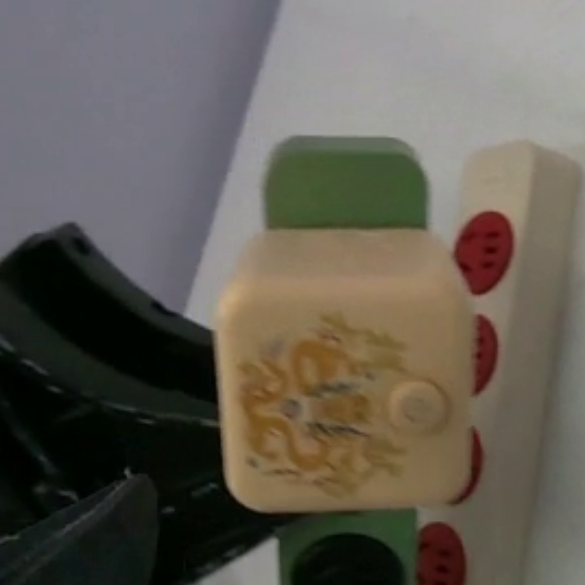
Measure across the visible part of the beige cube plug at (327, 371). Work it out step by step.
Actual size ≈ 5.4 cm
Endpoints: (219, 371), (472, 371)
Size in the image = 472 − 219 = 253 px
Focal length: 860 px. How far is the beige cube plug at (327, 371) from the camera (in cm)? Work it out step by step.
Depth = focal length × actual size / size in the image = 860 × 5.4 / 253 = 18.4 cm
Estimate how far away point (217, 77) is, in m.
0.657
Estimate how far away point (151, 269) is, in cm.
68.9
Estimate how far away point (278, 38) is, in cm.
62.0
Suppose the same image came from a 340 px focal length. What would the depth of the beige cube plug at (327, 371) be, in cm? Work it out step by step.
Depth = focal length × actual size / size in the image = 340 × 5.4 / 253 = 7.3 cm
